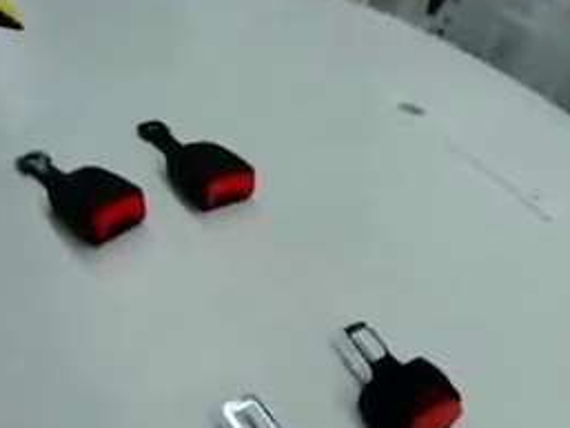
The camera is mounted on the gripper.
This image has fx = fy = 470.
Operator: Tell me if pixel column 544, row 400 is farther away than pixel column 136, row 176. Yes or no?
Robot: No.
Operator: Along the viewing direction, how far away is pixel column 27, row 34 in millimetres?
Robot: About 713 millimetres.
Operator: Camera distance of pixel column 260, row 38 in millimetres?
Robot: About 807 millimetres.
Operator: I'd like the distance from the camera to pixel column 524, row 165. Measure in millimetres.
Robot: About 614 millimetres.
Operator: Tell me how far into the scene pixel column 209, row 351 sits, measured from the camera. Measure in millimetres.
Robot: About 264 millimetres.
Operator: What distance separates pixel column 136, row 123 from the camera in millimetres?
Robot: About 472 millimetres.
Operator: how far away is pixel column 136, row 123 from pixel column 136, row 176
Measure in millimetres.
Robot: About 105 millimetres.
